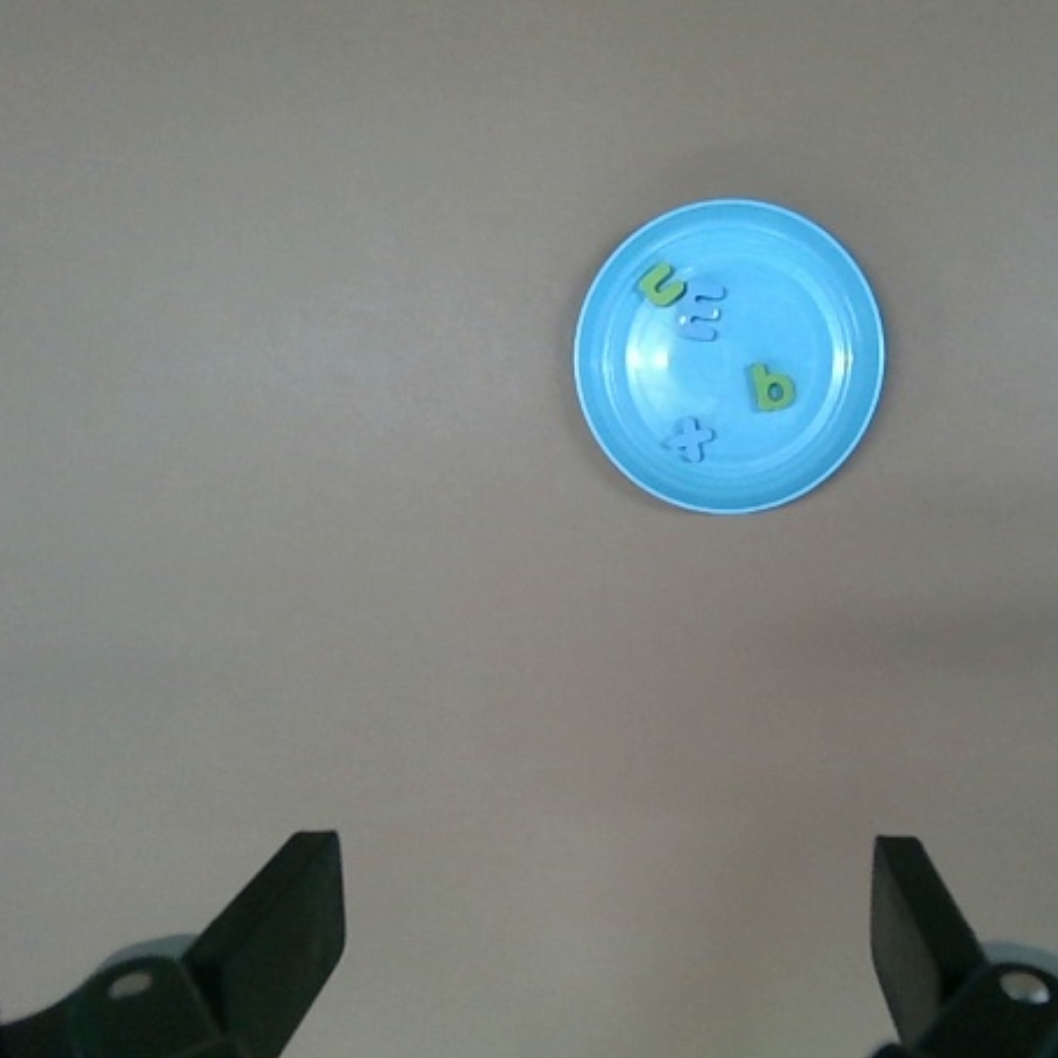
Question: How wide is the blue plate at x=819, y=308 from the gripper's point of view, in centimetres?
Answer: 20.0

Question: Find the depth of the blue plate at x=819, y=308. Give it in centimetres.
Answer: 59.0

